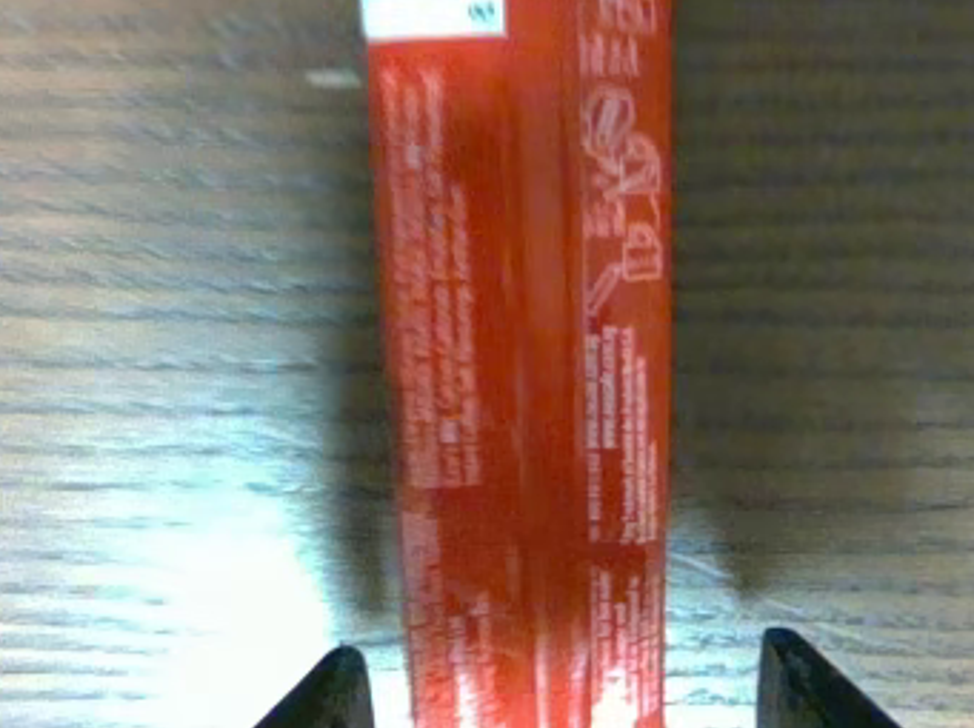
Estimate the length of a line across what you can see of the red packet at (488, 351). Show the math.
Physical span ≈ 2.6 cm
Opposite edges: (387, 351), (666, 351)
Apparent span = 666 − 387 = 279 px
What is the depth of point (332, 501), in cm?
10.5
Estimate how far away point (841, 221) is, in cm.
9.8
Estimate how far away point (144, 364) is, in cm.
10.2
